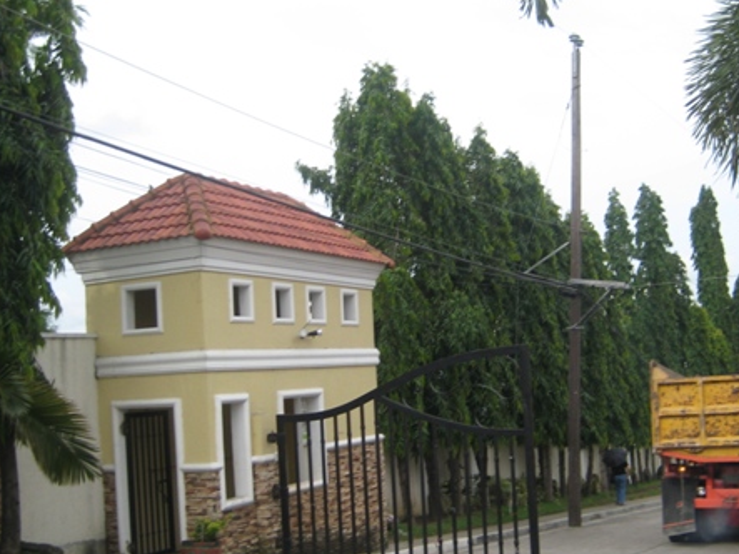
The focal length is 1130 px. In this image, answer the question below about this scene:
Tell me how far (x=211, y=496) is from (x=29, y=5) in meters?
7.07

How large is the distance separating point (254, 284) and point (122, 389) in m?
2.55

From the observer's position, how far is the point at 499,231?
1124 inches

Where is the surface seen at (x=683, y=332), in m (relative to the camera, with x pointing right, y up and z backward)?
(13.39, -2.38, -47.64)

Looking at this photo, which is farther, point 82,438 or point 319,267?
point 319,267

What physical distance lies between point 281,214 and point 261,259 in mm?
2055

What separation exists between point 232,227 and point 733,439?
9460 millimetres

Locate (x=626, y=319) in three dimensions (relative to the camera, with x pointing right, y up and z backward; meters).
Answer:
(8.91, -1.47, -38.79)

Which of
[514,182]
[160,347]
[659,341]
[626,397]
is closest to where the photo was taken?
[160,347]

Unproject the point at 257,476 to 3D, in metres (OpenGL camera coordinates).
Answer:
(-1.71, -3.05, -17.17)

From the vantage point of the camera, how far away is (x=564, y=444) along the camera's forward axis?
3169cm

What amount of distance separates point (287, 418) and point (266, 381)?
4.11 meters

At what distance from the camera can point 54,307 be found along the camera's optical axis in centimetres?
1367

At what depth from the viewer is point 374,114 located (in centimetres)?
2551

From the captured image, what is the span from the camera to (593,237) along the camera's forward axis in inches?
1351

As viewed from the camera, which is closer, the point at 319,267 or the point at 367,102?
the point at 319,267

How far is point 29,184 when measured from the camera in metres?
13.0

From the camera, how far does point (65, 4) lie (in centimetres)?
1439

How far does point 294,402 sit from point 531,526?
7.64 metres

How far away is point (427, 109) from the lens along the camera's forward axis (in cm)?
2617

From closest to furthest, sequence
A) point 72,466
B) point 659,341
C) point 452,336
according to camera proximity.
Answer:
1. point 72,466
2. point 452,336
3. point 659,341

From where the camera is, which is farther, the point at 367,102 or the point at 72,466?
the point at 367,102

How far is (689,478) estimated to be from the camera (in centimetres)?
2024
